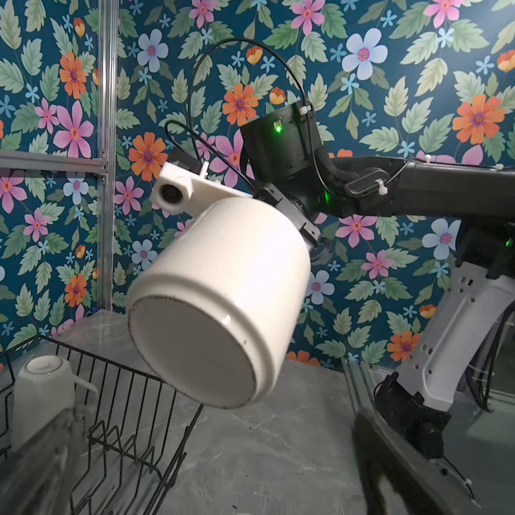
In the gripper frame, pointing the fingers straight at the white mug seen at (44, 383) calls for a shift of 9 in to the left and 9 in down.
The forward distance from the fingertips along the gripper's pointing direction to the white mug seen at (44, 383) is 9 in.
